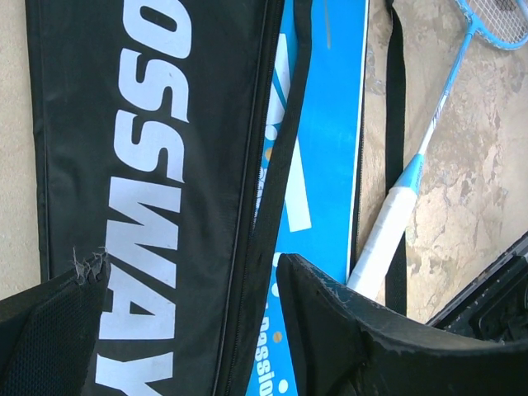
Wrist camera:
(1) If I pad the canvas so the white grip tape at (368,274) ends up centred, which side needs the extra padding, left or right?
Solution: Right.
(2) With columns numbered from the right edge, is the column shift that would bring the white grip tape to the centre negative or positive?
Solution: Positive.
